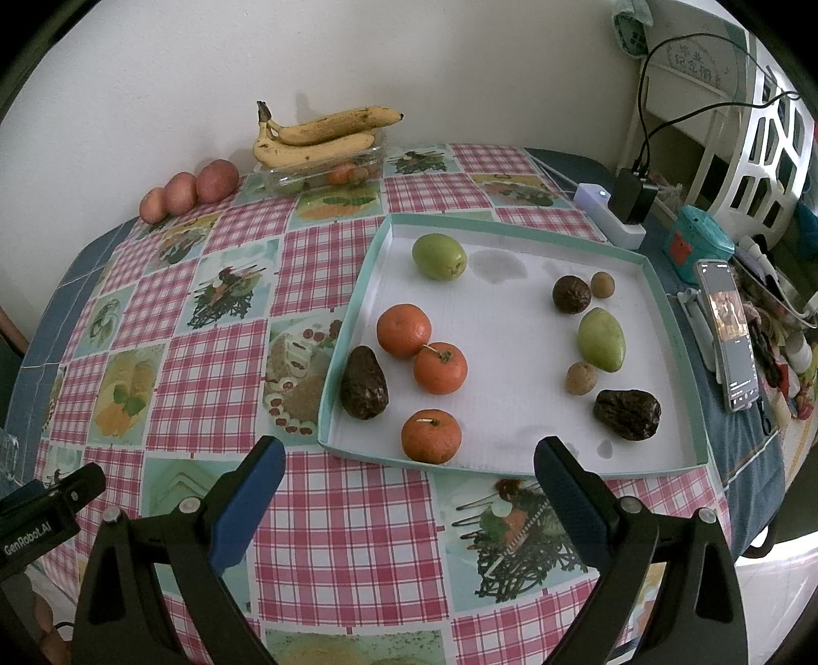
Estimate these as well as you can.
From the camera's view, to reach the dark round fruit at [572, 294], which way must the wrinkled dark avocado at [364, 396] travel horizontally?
right
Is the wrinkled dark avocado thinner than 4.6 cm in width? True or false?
True.
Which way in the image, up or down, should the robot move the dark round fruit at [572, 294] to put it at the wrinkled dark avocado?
down
